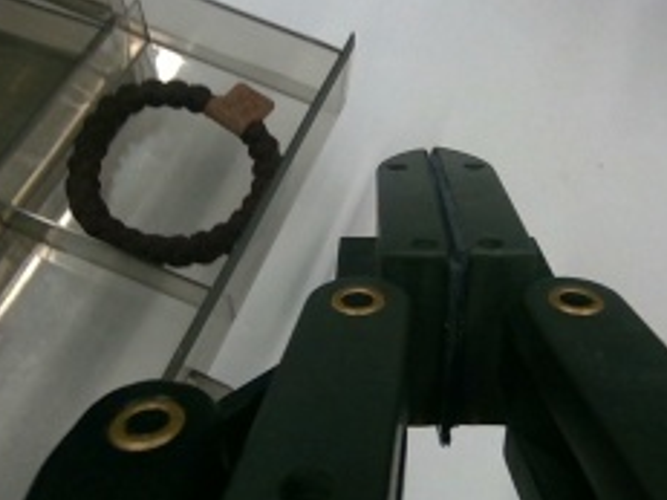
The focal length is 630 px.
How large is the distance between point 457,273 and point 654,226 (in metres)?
0.159

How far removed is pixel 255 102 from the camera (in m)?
0.187

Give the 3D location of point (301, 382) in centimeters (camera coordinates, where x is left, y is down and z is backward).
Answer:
(0.3, 1.3, -6.3)

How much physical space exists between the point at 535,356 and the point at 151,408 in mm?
41

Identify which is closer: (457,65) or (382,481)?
(382,481)

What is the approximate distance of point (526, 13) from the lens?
25.6cm

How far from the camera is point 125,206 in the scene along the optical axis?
216mm

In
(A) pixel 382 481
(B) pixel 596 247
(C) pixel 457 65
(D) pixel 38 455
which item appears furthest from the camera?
(C) pixel 457 65

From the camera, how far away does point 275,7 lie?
25.9 centimetres

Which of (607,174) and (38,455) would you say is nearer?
(38,455)

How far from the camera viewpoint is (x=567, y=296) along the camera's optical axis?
7.5 cm

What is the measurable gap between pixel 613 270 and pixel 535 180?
4.1 cm

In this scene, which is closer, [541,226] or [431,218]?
[431,218]

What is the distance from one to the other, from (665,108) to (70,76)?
212 mm

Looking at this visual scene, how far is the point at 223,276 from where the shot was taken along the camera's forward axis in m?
0.143

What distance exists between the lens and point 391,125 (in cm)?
22.9

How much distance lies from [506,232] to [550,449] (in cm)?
2.8

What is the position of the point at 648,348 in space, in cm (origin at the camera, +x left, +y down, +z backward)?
(-3.4, 1.1, -6.5)

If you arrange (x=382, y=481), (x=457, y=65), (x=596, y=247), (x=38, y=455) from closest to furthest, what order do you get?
(x=382, y=481) → (x=38, y=455) → (x=596, y=247) → (x=457, y=65)

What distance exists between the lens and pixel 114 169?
22.3 centimetres

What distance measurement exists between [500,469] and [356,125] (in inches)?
4.98

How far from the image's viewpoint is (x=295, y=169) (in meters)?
0.166

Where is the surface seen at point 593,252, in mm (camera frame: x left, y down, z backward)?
(-87, 1, -203)
